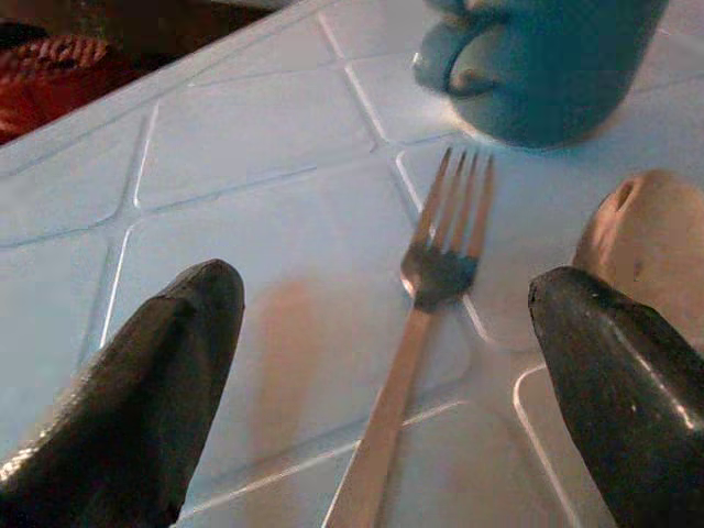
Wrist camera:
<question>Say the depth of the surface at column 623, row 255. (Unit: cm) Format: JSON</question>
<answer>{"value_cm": 12.0}</answer>
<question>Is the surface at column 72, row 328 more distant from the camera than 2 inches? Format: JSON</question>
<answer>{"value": true}</answer>
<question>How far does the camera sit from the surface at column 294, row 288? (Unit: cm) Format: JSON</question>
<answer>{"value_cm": 13.1}</answer>
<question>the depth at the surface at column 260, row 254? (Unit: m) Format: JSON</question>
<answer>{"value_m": 0.142}</answer>
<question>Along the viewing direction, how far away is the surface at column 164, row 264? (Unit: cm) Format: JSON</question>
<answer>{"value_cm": 14.0}</answer>
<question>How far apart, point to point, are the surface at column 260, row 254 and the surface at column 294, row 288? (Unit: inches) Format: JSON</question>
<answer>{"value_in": 0.7}</answer>
